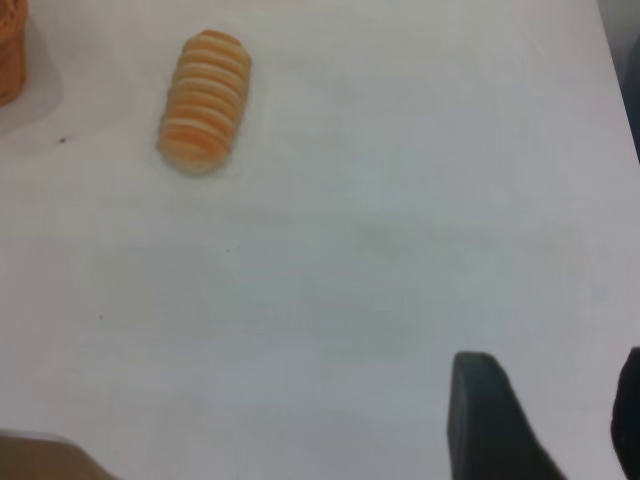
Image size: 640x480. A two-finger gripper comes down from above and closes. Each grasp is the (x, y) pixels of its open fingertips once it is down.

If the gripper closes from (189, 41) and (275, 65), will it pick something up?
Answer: No

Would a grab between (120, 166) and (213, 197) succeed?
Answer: No

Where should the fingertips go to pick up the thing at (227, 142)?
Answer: [[160, 99], [255, 113]]

